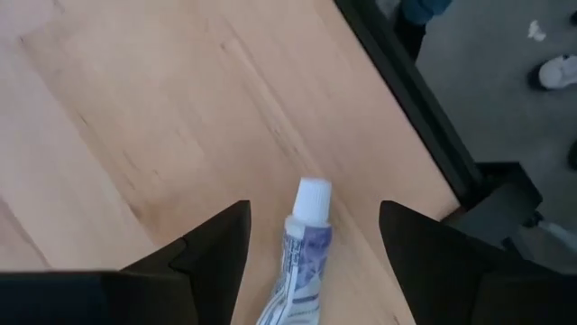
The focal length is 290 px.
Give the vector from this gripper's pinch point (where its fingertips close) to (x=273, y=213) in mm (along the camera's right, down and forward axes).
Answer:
(-19, 6, 44)

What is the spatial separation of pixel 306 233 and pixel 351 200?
3.9 centimetres

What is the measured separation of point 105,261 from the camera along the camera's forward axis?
14.4 cm

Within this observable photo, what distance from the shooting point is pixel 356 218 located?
0.519 feet

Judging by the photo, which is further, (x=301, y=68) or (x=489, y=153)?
(x=489, y=153)

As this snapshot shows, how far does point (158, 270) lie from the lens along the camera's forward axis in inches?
2.37

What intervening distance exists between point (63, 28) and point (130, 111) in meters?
0.05

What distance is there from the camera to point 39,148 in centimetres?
14.0

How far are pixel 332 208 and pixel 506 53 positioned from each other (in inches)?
33.13

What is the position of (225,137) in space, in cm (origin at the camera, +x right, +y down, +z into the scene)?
(-3.4, -1.4, 15.1)

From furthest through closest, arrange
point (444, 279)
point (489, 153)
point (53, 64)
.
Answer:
point (489, 153)
point (53, 64)
point (444, 279)

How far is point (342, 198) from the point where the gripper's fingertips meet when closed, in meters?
0.05

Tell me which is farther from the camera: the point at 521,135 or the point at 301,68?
the point at 521,135

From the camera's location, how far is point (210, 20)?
149 millimetres

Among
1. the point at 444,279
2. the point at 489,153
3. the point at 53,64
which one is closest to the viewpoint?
the point at 444,279

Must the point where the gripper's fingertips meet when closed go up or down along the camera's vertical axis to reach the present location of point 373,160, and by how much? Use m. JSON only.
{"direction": "up", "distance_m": 0.022}

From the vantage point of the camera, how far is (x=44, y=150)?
14.1 cm

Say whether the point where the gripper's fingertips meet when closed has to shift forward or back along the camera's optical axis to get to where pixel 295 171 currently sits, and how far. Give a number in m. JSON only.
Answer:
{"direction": "forward", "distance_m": 0.045}

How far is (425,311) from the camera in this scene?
7.8cm

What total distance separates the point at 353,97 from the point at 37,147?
161 mm

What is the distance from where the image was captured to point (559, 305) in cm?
4.3

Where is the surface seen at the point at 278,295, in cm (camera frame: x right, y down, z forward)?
(-0.6, 6.1, 13.7)

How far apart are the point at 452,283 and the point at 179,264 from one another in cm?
6.1

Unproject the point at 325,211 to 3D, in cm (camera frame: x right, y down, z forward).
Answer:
(1.6, 2.1, 13.5)

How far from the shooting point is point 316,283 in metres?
0.14

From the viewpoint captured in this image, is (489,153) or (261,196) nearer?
(261,196)

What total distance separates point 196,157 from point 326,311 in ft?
0.35
